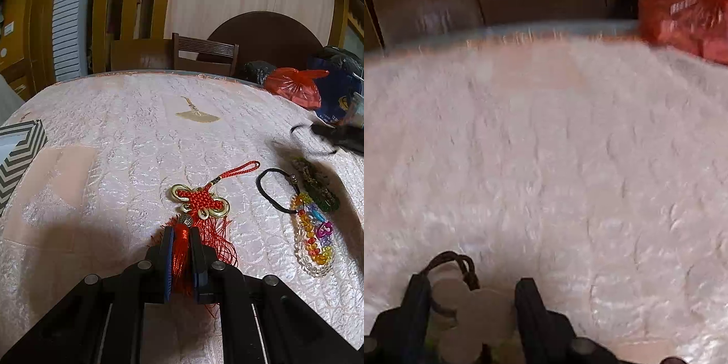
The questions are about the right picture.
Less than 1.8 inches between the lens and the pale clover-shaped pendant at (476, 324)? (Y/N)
N
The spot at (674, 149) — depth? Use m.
approx. 0.239 meters
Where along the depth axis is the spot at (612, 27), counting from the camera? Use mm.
approx. 475 millimeters
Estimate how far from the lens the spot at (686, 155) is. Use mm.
approx. 234 millimeters
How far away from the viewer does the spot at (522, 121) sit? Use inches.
approx. 10.9 inches
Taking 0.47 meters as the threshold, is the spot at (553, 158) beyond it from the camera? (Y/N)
N
